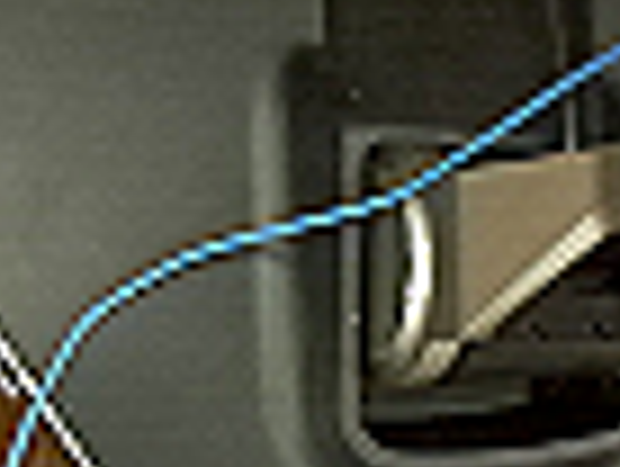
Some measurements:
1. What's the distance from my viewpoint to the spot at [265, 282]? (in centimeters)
42.5 cm.
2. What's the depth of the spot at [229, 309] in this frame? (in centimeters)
Depth: 42.0 cm.
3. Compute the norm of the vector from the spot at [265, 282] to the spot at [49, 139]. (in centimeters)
Roughly 12.6 cm.
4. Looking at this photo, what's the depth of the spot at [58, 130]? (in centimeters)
About 41.6 cm from the camera.
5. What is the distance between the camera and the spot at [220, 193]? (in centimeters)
42.9 cm, roughly.
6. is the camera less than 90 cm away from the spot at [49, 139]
Yes.
